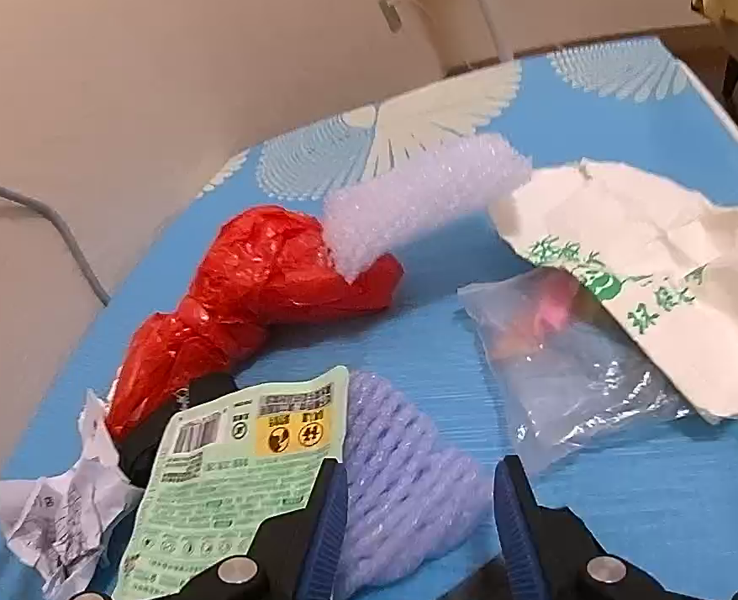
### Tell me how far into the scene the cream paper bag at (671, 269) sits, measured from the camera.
163 mm

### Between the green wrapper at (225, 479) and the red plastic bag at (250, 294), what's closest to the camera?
The green wrapper

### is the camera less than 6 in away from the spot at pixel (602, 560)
Yep

